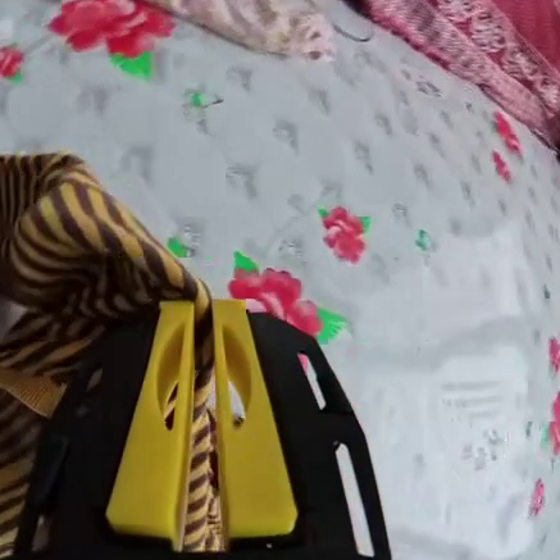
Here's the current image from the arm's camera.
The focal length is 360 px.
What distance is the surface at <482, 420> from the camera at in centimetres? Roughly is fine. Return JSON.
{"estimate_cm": 49}
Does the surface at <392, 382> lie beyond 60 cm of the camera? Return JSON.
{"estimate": false}
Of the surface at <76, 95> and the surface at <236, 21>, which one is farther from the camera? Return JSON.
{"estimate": "surface at <236, 21>"}
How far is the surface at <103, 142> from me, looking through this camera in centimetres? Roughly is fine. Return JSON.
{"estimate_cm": 34}
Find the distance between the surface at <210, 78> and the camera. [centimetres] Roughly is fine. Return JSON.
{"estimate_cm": 43}
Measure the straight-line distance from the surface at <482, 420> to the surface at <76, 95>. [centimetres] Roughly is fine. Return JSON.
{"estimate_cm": 70}
